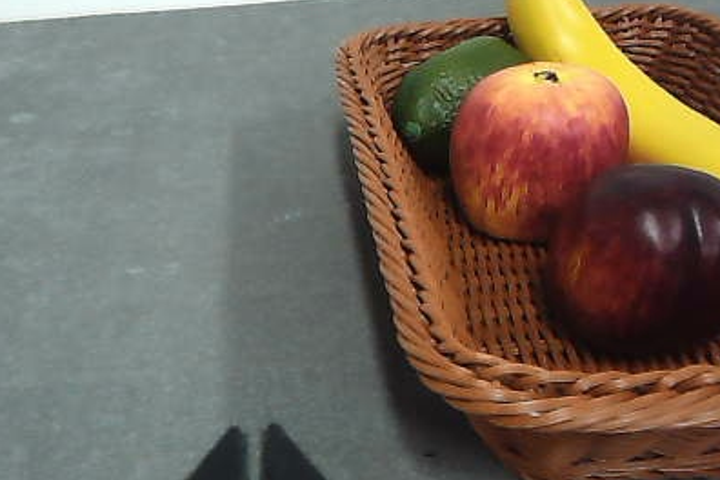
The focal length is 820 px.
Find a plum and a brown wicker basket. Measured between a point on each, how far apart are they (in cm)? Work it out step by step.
Plum: pixel (651, 257), depth ≈ 25.6 cm
Brown wicker basket: pixel (515, 397), depth ≈ 20.7 cm
Gap in the image plane ≈ 6.7 cm
Depth gap = 25.6 − 20.7 = 4.9 cm
Straight-line distance = √(gap in the image plane² + depth gap²) = √(6.7² + 4.9²) = 8.3 cm
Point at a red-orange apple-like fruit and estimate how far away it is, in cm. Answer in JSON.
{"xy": [533, 146], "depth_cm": 31.5}
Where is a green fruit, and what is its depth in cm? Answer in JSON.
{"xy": [446, 91], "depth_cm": 37.9}
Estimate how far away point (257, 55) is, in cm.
60.5
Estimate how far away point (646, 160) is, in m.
0.35
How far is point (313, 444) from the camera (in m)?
0.28
